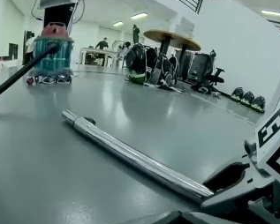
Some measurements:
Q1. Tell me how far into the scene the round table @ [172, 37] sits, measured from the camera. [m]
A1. 1.96 metres

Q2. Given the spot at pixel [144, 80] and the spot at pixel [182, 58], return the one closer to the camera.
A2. The spot at pixel [144, 80]

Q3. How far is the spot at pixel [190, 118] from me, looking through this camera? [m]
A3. 0.69 metres

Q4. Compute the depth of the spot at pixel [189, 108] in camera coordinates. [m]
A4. 0.93 metres

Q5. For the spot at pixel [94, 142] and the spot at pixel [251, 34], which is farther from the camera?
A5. The spot at pixel [251, 34]

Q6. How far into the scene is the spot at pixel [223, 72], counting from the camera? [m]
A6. 3.77 metres

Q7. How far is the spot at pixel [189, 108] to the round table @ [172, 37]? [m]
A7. 1.52 metres

